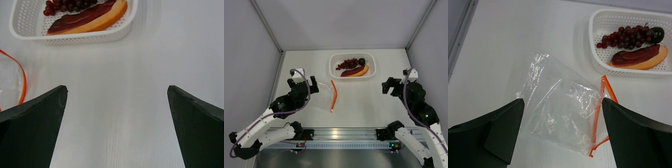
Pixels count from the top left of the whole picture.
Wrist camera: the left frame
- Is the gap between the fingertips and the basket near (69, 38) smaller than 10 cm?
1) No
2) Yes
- 1
